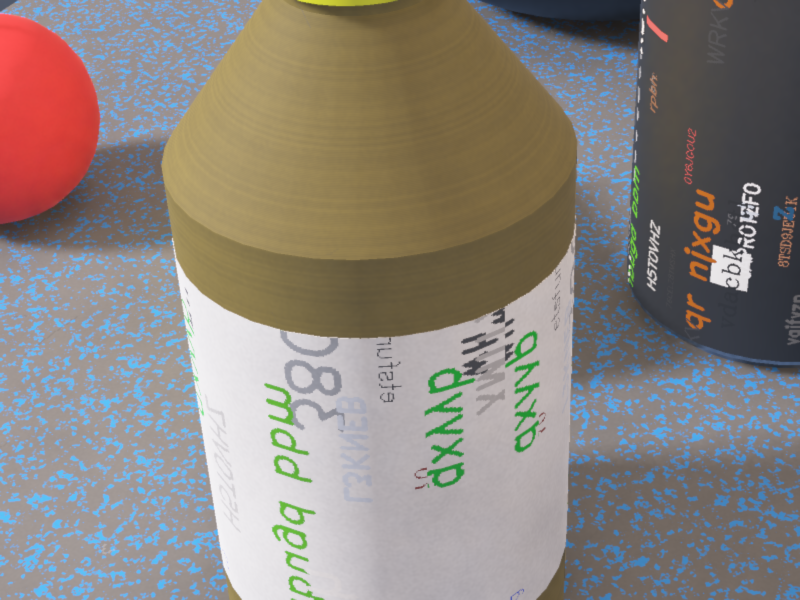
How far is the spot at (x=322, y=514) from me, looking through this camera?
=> The scene depth at the spot at (x=322, y=514) is 25.3 centimeters.
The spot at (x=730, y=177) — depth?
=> The picture puts the spot at (x=730, y=177) at a depth of 33.0 centimeters.
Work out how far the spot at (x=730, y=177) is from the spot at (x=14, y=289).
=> The direct distance between the spot at (x=730, y=177) and the spot at (x=14, y=289) works out to 19.1 centimeters.
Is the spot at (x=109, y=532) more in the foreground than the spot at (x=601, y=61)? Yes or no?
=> yes
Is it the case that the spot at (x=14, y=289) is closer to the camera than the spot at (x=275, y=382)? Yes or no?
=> no
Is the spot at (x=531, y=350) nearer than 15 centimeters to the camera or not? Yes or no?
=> no
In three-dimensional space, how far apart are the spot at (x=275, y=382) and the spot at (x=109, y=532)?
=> The spot at (x=109, y=532) lies at a distance from the spot at (x=275, y=382) of about 10.0 centimeters.
